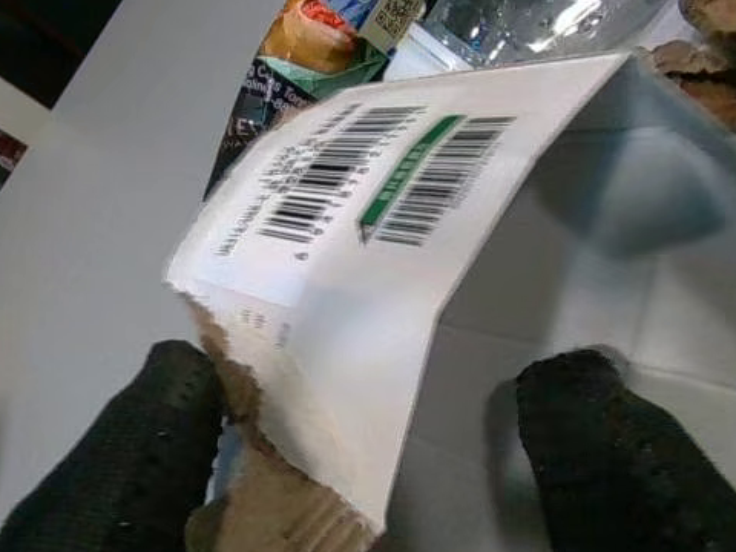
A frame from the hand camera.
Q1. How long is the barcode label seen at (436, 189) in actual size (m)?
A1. 0.023 m

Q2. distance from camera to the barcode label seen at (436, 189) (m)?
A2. 0.091 m

